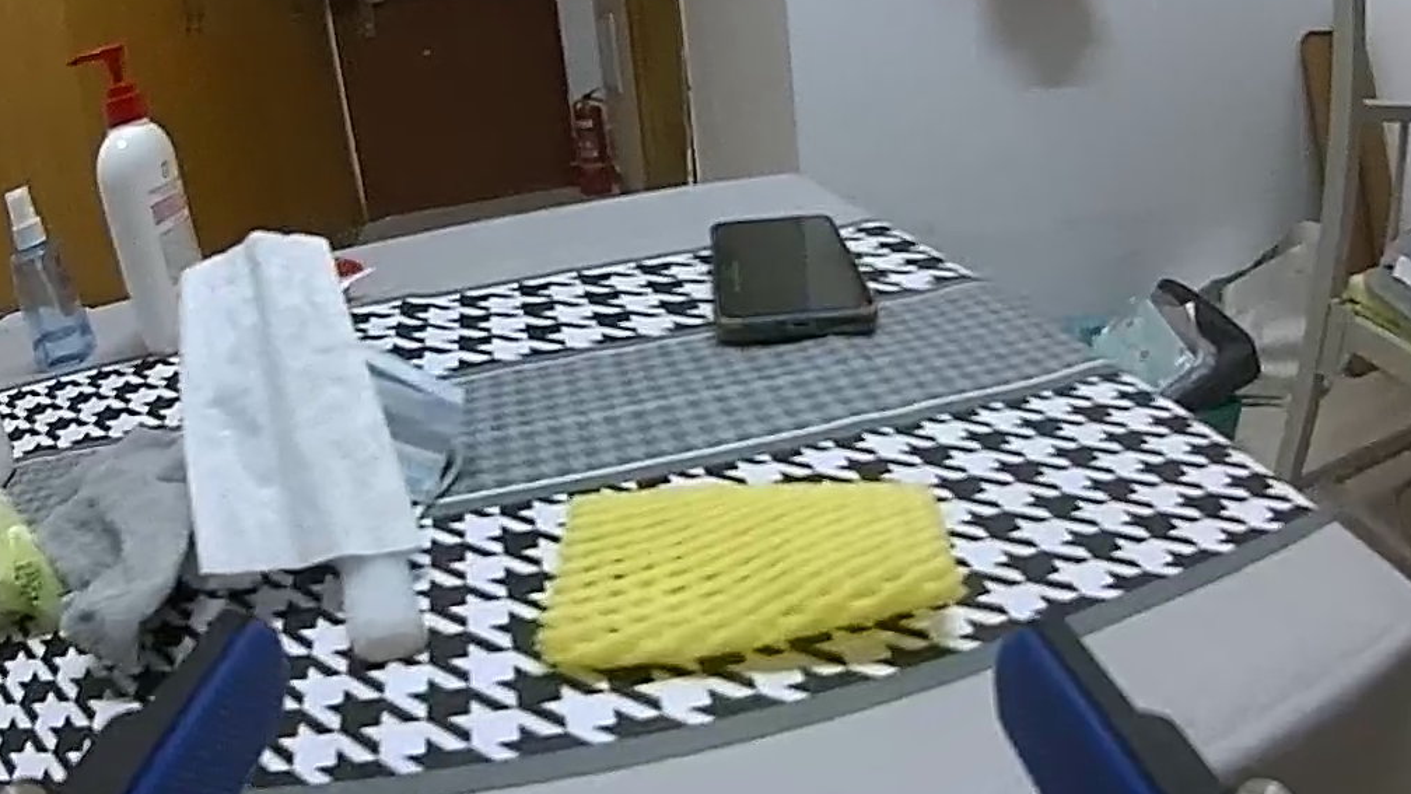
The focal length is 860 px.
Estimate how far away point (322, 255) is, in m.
0.292
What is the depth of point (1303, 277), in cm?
153.6
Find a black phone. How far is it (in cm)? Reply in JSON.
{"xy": [788, 282], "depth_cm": 43.5}
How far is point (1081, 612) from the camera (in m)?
0.212
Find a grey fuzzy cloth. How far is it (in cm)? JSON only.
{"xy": [112, 521], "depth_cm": 26.8}
